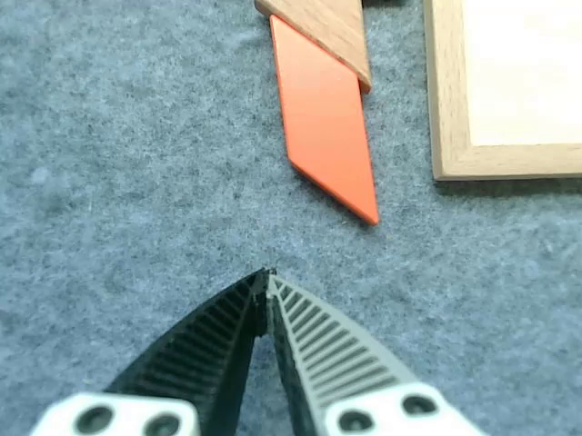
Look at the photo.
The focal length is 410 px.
How much distance separates the camera from the spot at pixel (100, 304)? Reply in plain English.
The depth is 0.134 metres.
Please identify which of the spot at pixel (106, 411) and the spot at pixel (436, 31) is nearest the camera. Reply in plain English.
The spot at pixel (106, 411), it seems.
Estimate how far the spot at pixel (515, 196) lies from the spot at pixel (100, 304) in the physical scene. Reply in plain English.
roughly 0.140 metres
Let me check the distance from the spot at pixel (459, 214) to the spot at pixel (51, 81). Reply in plain English.
Looks like 0.143 metres.
How far back from the lens is the spot at pixel (459, 214)? Reply in plain English.
The spot at pixel (459, 214) sits about 0.135 metres away.
